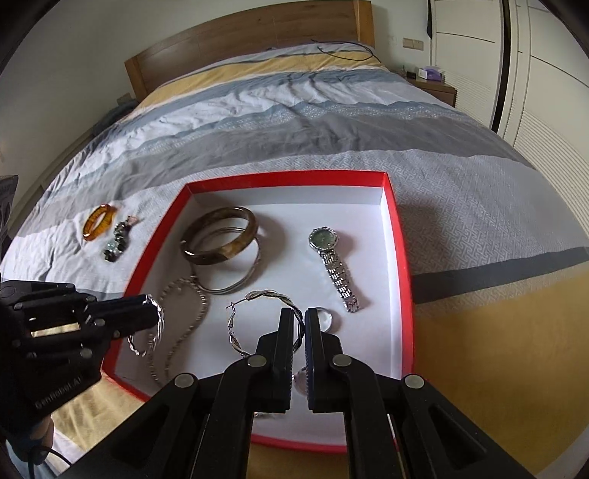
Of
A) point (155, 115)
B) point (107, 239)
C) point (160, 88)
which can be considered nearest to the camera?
point (107, 239)

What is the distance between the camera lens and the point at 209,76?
40.14 inches

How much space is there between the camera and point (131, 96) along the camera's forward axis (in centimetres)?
135.9

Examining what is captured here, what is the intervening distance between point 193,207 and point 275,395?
0.22m

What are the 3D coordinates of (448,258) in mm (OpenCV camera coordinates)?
(125, 13, 161)

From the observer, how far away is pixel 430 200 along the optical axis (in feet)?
0.67

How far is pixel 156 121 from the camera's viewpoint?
0.69 meters

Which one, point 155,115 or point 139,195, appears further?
point 155,115

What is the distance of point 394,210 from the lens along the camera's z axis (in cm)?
15.9

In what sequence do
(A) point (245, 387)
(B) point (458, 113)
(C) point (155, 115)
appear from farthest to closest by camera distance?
(C) point (155, 115) → (B) point (458, 113) → (A) point (245, 387)

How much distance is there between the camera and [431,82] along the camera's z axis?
3.527 ft

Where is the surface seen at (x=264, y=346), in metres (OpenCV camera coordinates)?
(-0.012, 0.043, 0.087)

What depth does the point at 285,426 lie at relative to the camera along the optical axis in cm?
11.1

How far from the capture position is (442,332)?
12.7cm

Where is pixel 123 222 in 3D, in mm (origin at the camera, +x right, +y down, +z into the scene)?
(-244, -28, 269)

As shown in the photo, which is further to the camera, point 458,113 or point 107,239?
point 458,113

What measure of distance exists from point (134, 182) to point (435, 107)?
646 mm

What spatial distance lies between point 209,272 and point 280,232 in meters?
0.07

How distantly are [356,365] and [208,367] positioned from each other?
0.387 ft

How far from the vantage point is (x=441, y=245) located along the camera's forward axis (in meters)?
0.17

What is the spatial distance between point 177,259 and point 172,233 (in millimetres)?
27

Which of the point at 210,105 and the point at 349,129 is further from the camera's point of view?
the point at 210,105

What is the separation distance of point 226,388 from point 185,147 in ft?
1.47
